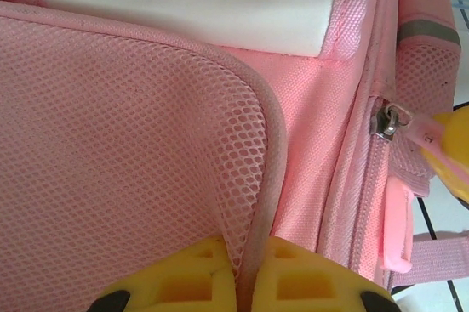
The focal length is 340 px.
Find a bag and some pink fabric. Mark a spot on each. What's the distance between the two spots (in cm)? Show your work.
Bag: at (125, 141), depth ~ 9.6 cm
Pink fabric: at (460, 258), depth ~ 23.0 cm
Gap across the image ~ 20.6 cm
Depth gap = 23.0 - 9.6 = 13.4 cm
Distance = sqrt(gap across the image**2 + depth gap**2) = sqrt(20.6**2 + 13.4**2) = 24.6 cm
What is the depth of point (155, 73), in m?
0.098
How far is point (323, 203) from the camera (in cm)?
10.5
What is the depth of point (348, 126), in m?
0.111
